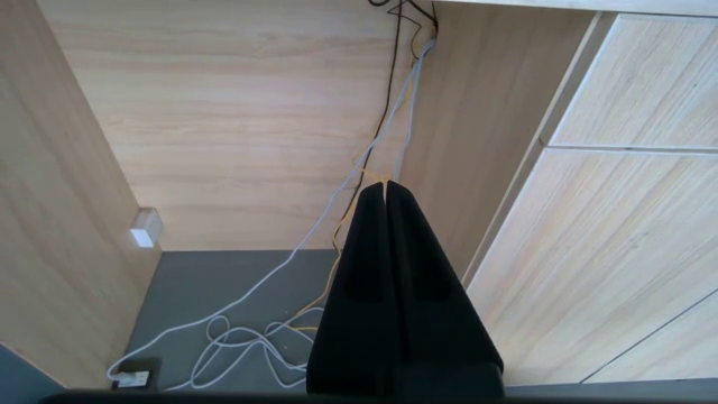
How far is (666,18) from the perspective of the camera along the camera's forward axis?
0.298 m

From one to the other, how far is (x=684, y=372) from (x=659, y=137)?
855 mm

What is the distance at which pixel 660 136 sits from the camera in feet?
1.260

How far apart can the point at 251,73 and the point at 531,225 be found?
62.9 cm

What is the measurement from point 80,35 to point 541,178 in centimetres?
85.2

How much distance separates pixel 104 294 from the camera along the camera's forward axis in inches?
35.82

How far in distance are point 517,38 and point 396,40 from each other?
1.241 feet

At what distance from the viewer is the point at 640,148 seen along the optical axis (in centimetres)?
39.4

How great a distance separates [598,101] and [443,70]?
358 millimetres

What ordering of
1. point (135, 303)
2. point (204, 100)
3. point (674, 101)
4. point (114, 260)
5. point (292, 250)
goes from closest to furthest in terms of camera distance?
point (674, 101) < point (204, 100) < point (114, 260) < point (135, 303) < point (292, 250)

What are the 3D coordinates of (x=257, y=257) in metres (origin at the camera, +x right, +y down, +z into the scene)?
(-0.311, 0.139, 1.200)

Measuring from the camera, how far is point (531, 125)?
1.302ft

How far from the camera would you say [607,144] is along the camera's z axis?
387 millimetres

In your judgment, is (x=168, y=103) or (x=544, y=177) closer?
(x=544, y=177)

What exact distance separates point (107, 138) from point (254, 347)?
24.98 inches

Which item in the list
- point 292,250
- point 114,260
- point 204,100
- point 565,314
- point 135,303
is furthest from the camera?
point 292,250

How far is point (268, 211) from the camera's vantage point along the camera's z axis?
1101 mm

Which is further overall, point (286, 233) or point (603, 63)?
point (286, 233)

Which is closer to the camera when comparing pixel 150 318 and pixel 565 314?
pixel 565 314

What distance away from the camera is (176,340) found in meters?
1.029

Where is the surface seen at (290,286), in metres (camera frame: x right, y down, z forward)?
(-0.198, 0.220, 1.141)

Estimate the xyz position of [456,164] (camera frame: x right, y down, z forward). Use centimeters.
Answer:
(16.0, -7.8, 60.4)

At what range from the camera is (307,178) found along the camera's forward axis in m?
1.020
